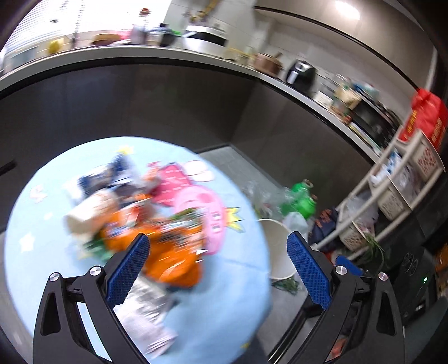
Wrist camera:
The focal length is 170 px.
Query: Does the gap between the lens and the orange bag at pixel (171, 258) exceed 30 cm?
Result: No.
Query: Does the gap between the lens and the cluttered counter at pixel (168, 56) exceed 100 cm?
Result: No.
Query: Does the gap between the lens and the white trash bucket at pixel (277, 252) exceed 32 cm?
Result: Yes.
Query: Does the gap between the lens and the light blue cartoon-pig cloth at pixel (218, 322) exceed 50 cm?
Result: No.
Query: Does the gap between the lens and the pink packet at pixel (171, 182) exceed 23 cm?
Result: Yes.
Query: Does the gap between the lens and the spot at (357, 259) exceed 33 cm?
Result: Yes.
